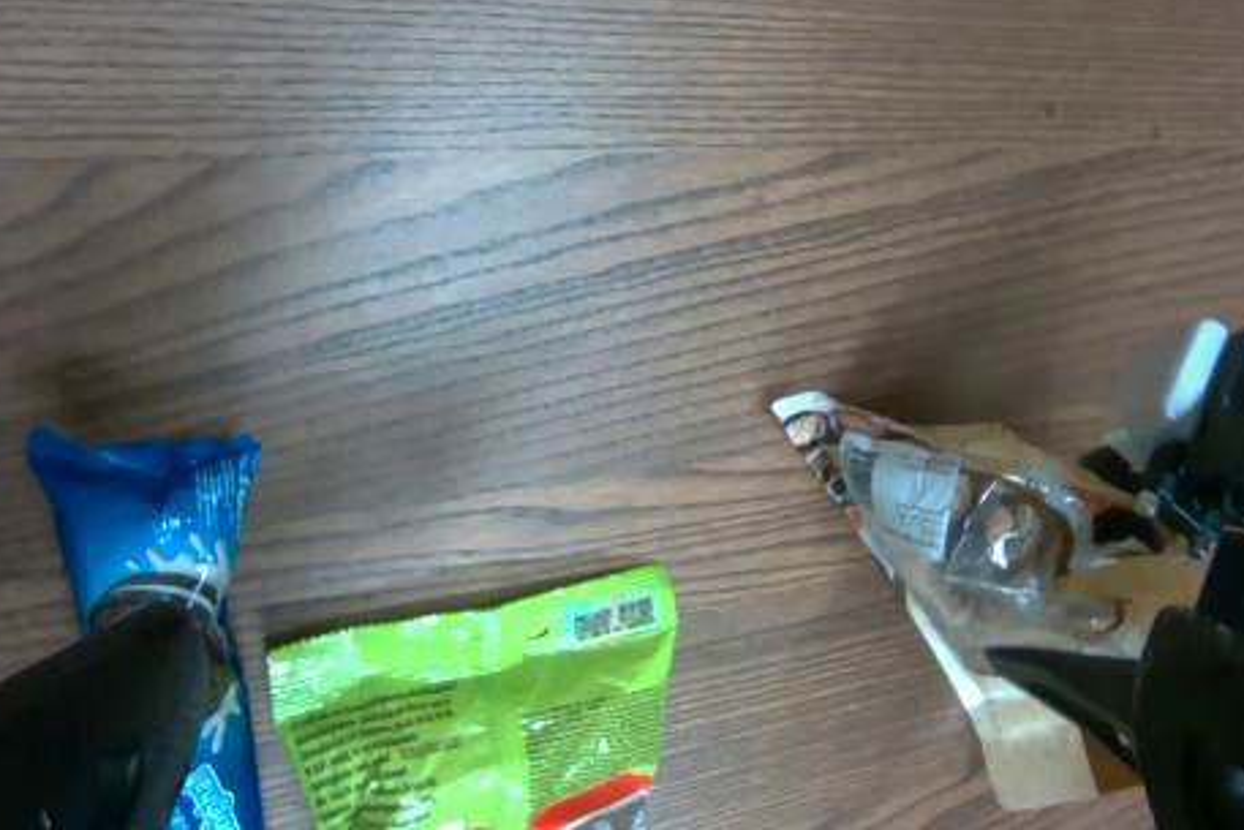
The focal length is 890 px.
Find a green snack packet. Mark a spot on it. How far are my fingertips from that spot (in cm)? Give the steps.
Where the fingertips would meet: at (648, 656), depth ≈ 9.5 cm
Green snack packet: at (469, 719), depth ≈ 30.1 cm
Forward = object depth - fingertip depth = 30.1 - 9.5 = 20.6 cm
Right of the fingertips ≈ -6.3 cm
Down from the fingertips ≈ 9.5 cm
Total distance = sqrt(forward^2 + right^2 + down^2) = sqrt(20.6^2 + (-6.3)^2 + 9.5^2) = 23.5 cm
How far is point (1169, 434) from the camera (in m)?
0.24
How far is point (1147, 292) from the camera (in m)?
0.43
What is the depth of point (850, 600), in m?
0.38
